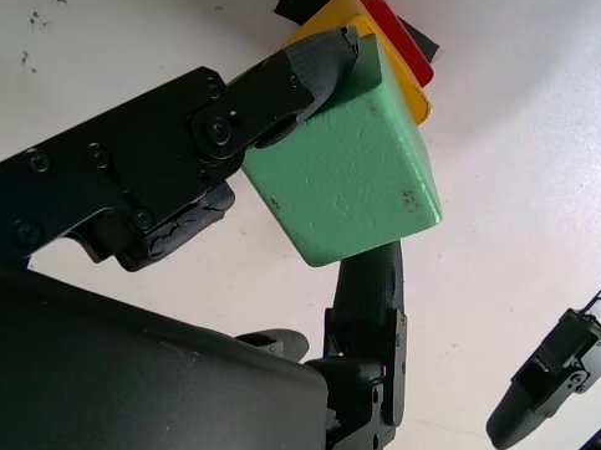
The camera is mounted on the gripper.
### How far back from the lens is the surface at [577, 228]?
Approx. 33 cm.

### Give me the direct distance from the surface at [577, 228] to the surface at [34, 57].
Approx. 35 cm.

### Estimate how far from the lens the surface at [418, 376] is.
Approx. 42 cm.

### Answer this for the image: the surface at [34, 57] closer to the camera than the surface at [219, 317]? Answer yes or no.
Yes.

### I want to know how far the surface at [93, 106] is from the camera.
Approx. 29 cm.

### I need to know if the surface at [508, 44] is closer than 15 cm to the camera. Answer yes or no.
No.

